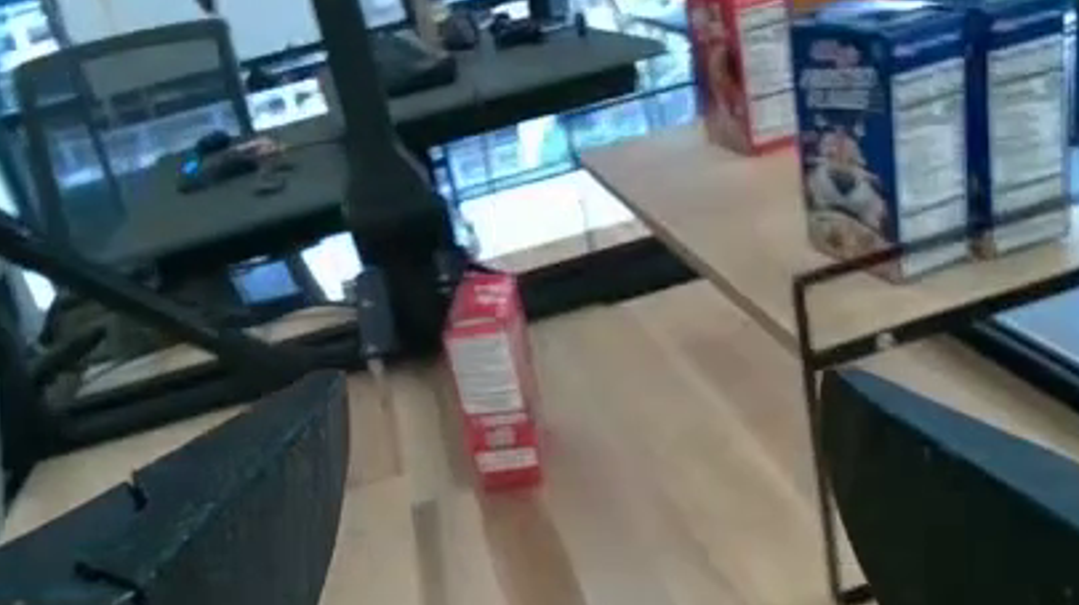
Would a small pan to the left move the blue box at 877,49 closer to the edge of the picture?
yes
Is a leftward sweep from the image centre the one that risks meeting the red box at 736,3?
no
